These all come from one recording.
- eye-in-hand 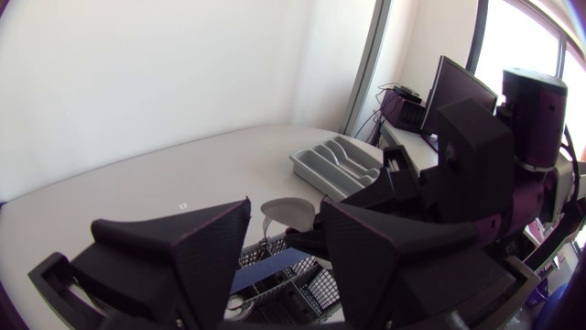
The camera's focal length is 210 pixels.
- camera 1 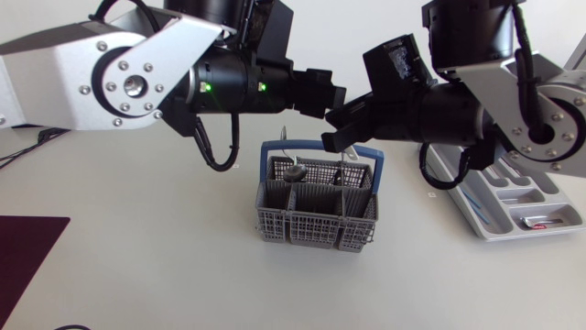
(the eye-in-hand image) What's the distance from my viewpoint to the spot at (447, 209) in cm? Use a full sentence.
The distance from the camera to the spot at (447, 209) is 8.4 centimeters.
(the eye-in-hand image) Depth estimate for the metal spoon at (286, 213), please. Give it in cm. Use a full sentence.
The estimated depth of the metal spoon at (286, 213) from the camera is 11.5 centimeters.
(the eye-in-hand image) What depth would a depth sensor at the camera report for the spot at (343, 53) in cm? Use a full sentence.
Measured from the camera, the spot at (343, 53) is 100.8 centimeters away.
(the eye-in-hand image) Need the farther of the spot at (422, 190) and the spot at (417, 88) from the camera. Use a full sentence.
Depth comparison of the spot at (422, 190) and the spot at (417, 88): the farther is the spot at (417, 88).
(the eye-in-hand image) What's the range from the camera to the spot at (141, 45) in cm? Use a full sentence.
Relative to the camera, the spot at (141, 45) sits at a depth of 41.7 centimeters.
